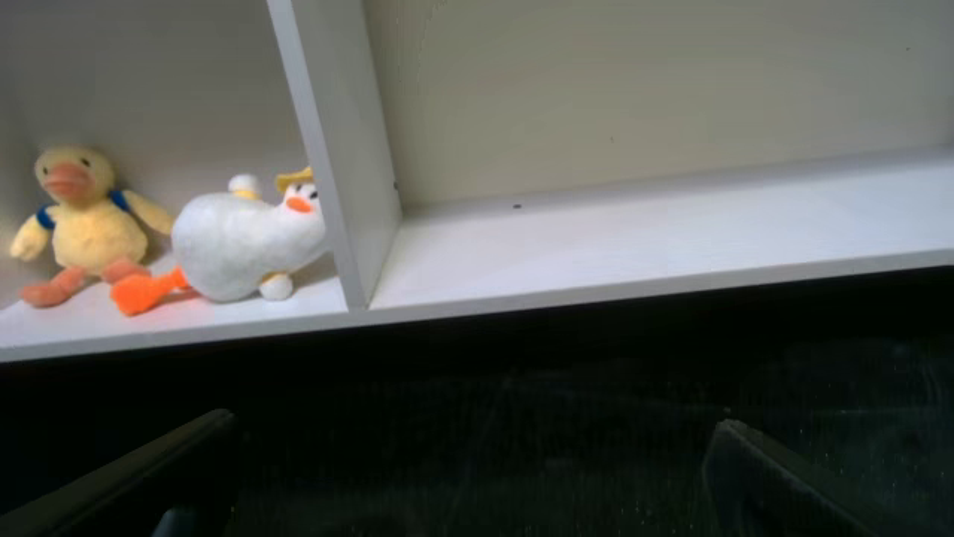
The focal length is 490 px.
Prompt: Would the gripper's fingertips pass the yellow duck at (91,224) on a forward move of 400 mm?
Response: Yes

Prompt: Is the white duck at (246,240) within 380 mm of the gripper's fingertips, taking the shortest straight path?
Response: Yes

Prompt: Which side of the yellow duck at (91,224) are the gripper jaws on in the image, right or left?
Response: Right

